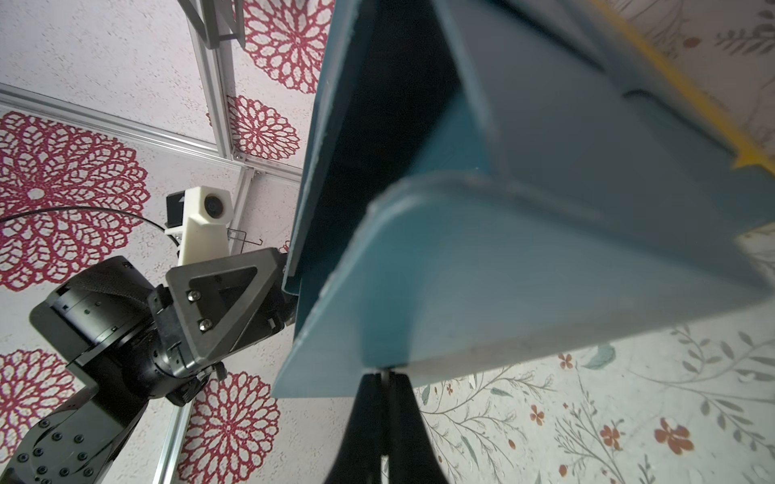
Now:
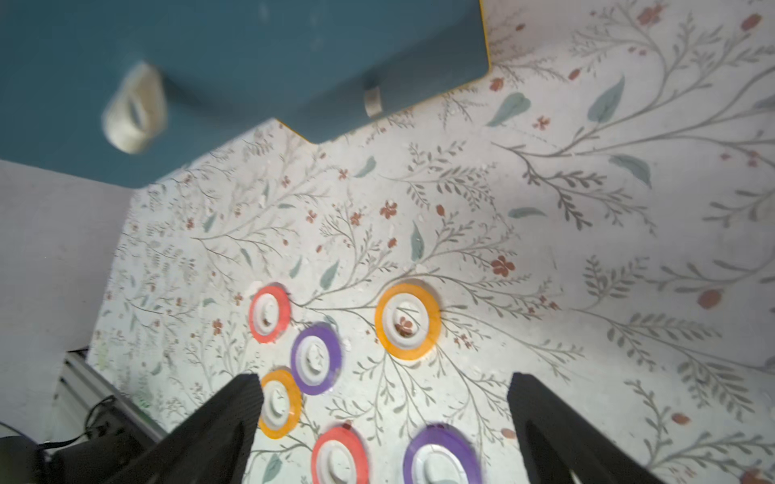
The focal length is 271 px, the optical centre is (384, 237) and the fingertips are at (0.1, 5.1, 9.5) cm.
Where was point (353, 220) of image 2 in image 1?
[607, 438]
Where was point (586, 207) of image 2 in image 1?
out of view
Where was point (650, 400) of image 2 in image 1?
out of view
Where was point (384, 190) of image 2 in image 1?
[648, 397]
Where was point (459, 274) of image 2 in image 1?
out of view
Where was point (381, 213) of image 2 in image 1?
[659, 439]
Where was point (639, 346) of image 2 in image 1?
out of view
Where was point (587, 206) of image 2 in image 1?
out of view
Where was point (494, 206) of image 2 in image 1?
out of view
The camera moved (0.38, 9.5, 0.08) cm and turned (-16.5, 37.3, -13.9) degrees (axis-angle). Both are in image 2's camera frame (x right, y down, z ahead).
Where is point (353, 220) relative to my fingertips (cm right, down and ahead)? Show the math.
Same point in image 1: (607, 438)
Lens distortion: small, but non-square pixels can throw off triangulation
Depth ≈ 26.6 cm
Right of the camera = (x - centre x) · depth / focal length = (353 - 384) · 26.6 / 271 = -3.0 cm
Down from the camera = (y - centre y) · depth / focal length = (220 - 237) · 26.6 / 271 = -1.7 cm
From the fingertips = (right, down, depth) - fingertips = (-3.0, -1.7, 26.6) - (0.1, 5.1, 9.5) = (-3.1, -6.8, 17.1) cm
If I closed now, would that point be between the fingertips? no
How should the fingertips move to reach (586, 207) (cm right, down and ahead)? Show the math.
Same point in image 1: out of view, so can't triangulate
Depth ≈ 17.9 cm
Right of the camera ≈ 13.4 cm
Down from the camera ≈ -1.8 cm
From the fingertips = (right, down, depth) - fingertips = (13.4, -1.8, 17.9) - (0.1, 5.1, 9.5) = (13.3, -6.9, 8.4) cm
If I closed now, would that point be between the fingertips? no
